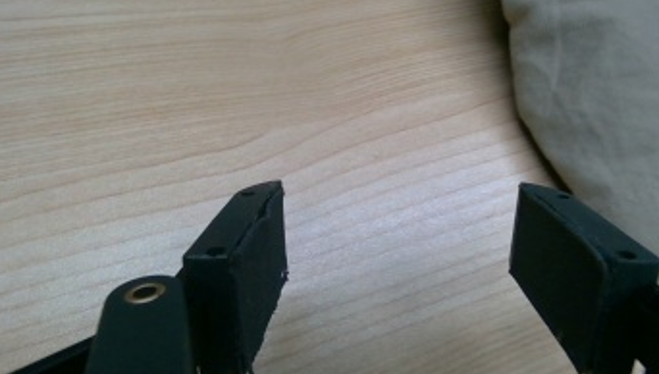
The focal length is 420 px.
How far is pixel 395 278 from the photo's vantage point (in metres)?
0.126

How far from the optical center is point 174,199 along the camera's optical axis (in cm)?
13.8

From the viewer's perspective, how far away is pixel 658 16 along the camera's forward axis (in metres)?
0.133

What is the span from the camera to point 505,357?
0.374 ft

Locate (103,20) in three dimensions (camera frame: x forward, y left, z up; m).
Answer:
(0.183, 0.095, 0.071)

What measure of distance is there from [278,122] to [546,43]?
0.331 ft

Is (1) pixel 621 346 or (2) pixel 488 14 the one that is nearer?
(1) pixel 621 346

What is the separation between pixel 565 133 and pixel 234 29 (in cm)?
13.8

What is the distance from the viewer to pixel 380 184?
0.143 m

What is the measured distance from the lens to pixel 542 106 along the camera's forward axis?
5.67 inches

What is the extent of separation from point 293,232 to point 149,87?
83 millimetres

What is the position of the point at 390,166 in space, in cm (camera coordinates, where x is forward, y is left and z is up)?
(14.7, -2.2, 0.7)

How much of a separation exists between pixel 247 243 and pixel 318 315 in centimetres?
5.2

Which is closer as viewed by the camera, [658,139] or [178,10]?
[658,139]

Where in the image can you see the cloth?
(644, 93)

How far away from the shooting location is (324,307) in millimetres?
121

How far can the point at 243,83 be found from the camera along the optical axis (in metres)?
0.166

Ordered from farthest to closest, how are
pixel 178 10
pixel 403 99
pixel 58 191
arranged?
pixel 178 10 → pixel 403 99 → pixel 58 191
